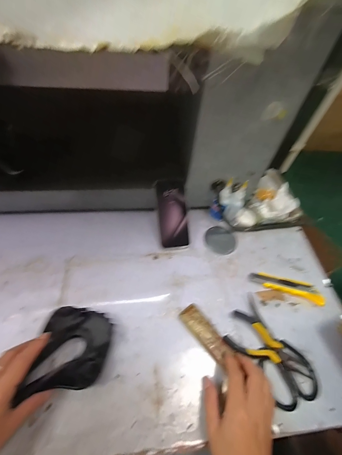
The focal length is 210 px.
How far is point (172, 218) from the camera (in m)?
0.511
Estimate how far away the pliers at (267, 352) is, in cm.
39.7
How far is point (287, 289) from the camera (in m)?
0.471
